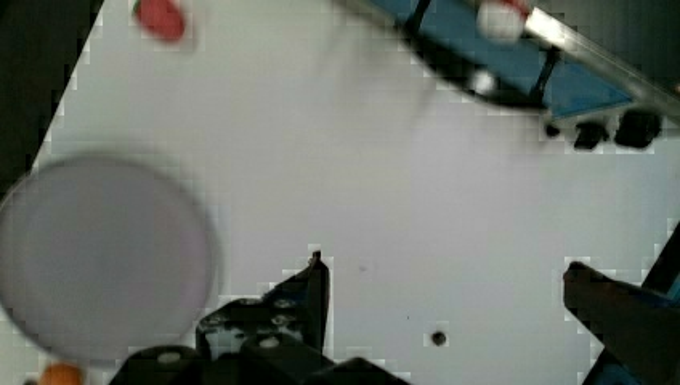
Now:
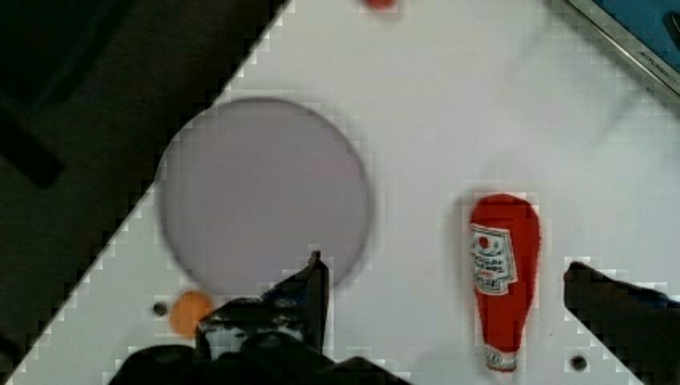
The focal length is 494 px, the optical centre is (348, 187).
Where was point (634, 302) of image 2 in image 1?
on the gripper
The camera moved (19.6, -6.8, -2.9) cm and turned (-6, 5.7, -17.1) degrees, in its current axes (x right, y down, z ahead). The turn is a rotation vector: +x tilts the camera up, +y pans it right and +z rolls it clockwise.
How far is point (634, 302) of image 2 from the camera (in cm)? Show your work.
Match in image 1: it moves with the camera, so can't triangulate
Depth ≈ 13.2 cm
